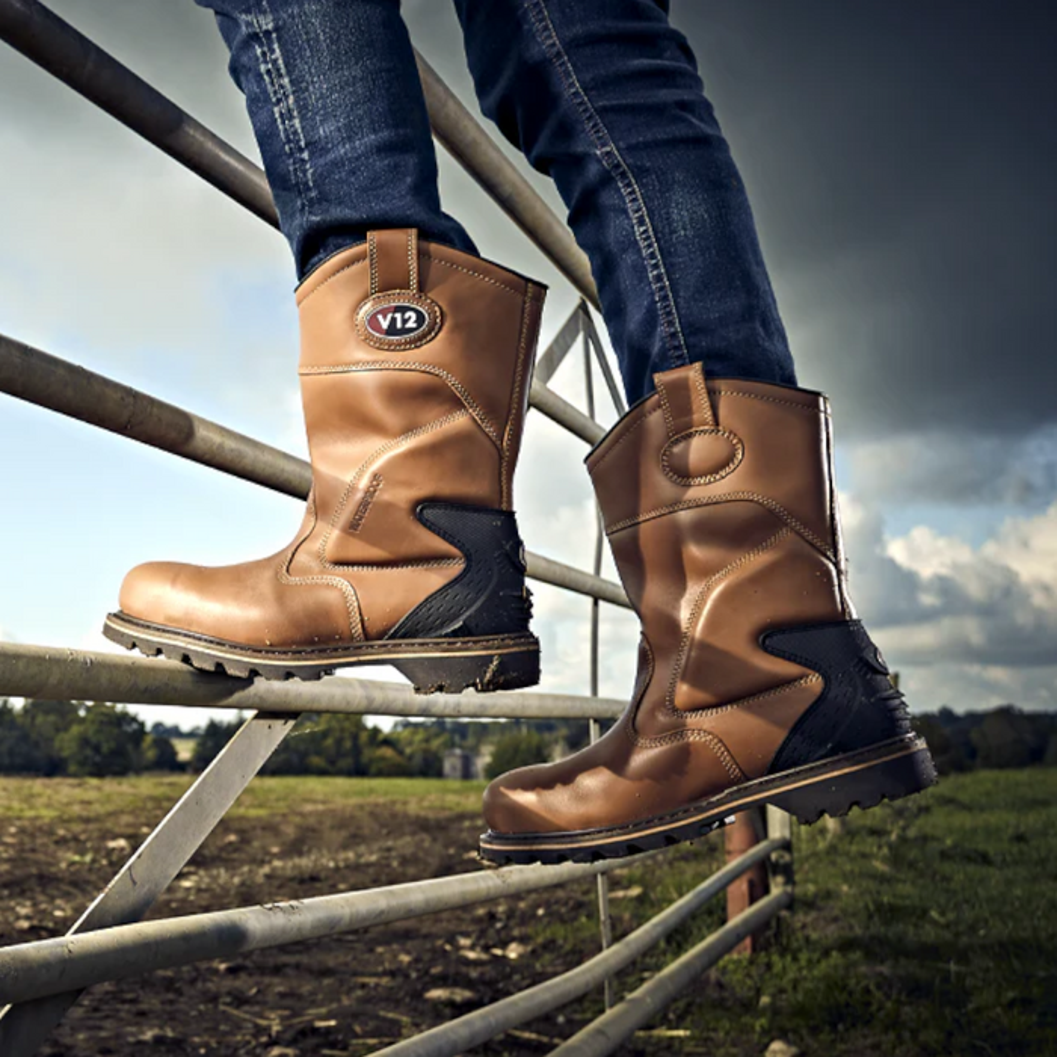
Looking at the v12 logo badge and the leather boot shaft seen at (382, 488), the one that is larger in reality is the leather boot shaft.
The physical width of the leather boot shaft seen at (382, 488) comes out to 15 centimeters.
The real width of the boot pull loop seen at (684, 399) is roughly 3 centimeters.
